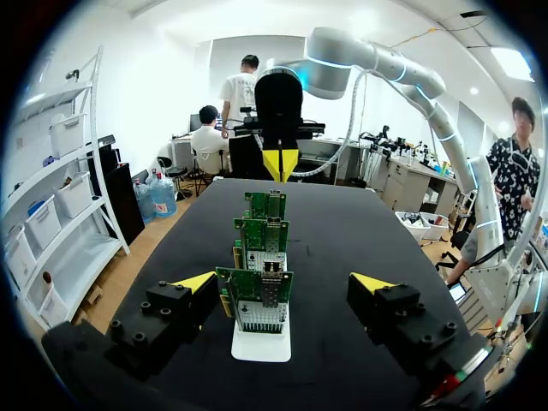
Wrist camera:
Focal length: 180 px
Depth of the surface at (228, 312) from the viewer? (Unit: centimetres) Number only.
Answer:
16.7
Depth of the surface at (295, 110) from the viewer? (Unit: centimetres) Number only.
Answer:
24.0
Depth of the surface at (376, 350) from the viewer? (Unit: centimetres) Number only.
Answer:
18.1
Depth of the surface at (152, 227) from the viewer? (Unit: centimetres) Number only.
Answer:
153.8
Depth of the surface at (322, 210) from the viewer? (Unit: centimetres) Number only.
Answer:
55.2
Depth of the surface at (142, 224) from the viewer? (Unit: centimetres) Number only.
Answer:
145.7
